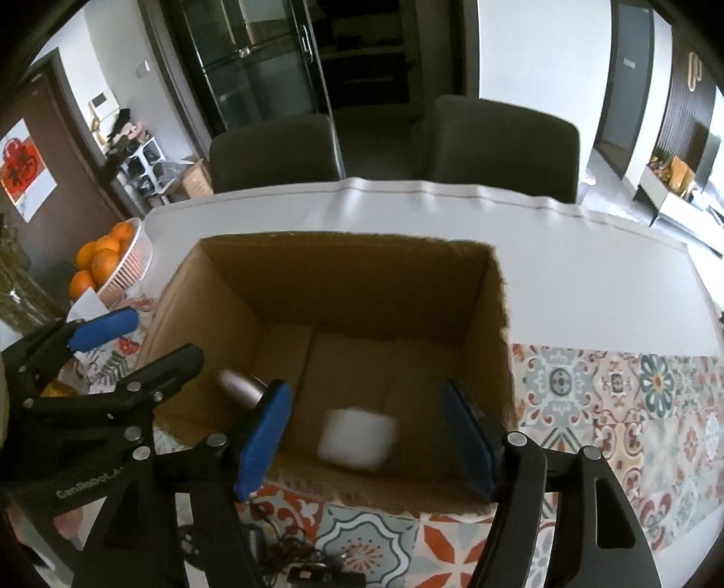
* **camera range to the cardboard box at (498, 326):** 137 millimetres
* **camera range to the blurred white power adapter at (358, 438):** 247 millimetres
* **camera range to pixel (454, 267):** 174 millimetres
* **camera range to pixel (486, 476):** 64 millimetres
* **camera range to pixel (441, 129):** 515 millimetres
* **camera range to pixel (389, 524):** 201 millimetres
